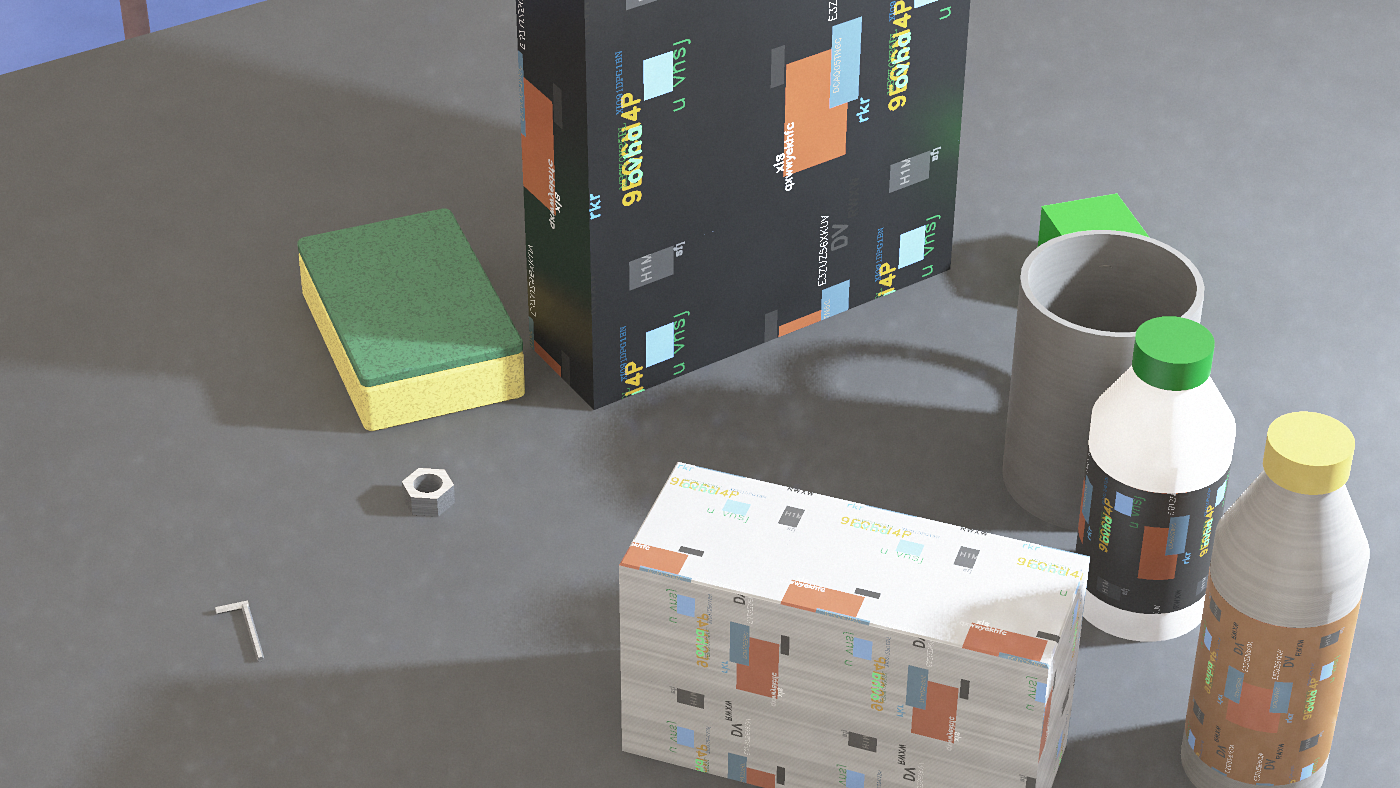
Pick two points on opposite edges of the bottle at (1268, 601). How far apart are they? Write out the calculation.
Actual span ≈ 5.4 cm
Edges: (1206, 591), (1357, 616)
Apparent span = √((1357 − 1206)² + (616 − 591)²) = 153 px
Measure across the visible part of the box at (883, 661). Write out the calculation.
Actual span ≈ 17.2 cm
Edges: (620, 601), (1071, 705)
Apparent span = √((1071 − 620)² + (705 − 601)²) = 463 px
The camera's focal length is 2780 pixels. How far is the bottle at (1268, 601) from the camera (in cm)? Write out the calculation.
Depth = focal length × actual span ÷ apparent span = 2780 × 5.4 ÷ 153 = 98.1 cm
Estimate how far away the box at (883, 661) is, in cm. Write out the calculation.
Depth = focal length × actual span ÷ apparent span = 2780 × 17.2 ÷ 463 = 103.3 cm
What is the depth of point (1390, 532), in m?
1.167
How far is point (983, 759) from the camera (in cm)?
100.0
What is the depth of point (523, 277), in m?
1.309
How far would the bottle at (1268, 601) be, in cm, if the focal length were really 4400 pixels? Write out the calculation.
Depth = focal length × actual span ÷ apparent span = 4400 × 5.4 ÷ 153 = 155.3 cm
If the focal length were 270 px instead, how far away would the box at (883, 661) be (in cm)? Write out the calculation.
Depth = focal length × actual span ÷ apparent span = 270 × 17.2 ÷ 463 = 10.0 cm
